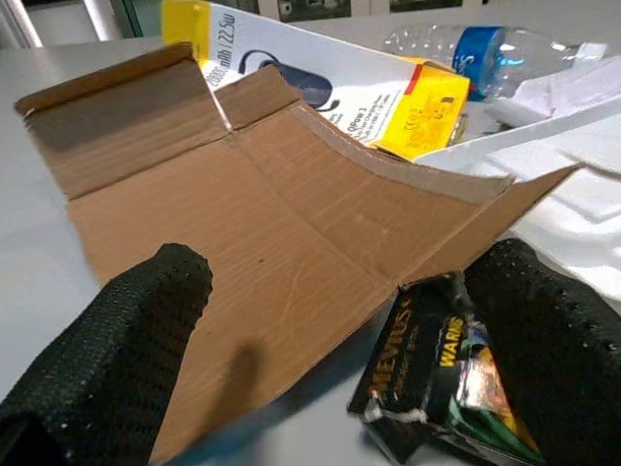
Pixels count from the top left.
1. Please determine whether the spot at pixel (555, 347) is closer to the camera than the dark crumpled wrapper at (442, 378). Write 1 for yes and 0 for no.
1
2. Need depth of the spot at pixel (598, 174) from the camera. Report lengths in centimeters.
Looking through the camera, the spot at pixel (598, 174) is about 16 cm away.
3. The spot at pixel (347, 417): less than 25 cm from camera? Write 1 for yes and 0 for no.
1
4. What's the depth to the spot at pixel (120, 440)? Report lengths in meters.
The camera sees the spot at pixel (120, 440) at a depth of 0.06 m.
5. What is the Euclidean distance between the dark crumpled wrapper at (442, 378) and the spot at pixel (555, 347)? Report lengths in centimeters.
Measured in 3D, the distance from the dark crumpled wrapper at (442, 378) to the spot at pixel (555, 347) is 4 cm.
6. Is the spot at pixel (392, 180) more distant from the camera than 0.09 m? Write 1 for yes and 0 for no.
1
